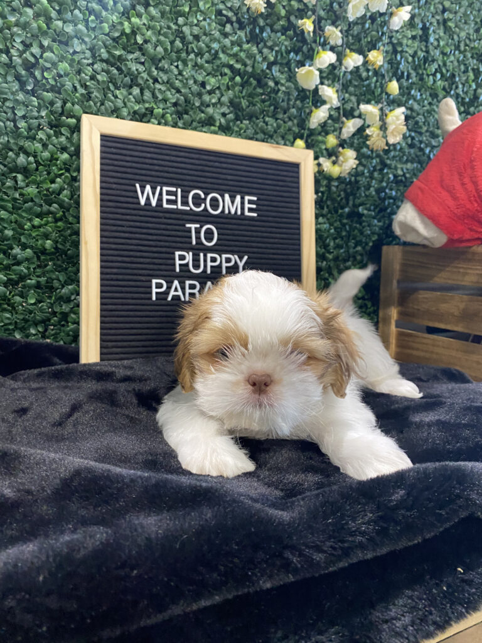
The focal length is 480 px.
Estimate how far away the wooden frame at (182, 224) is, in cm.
51.1
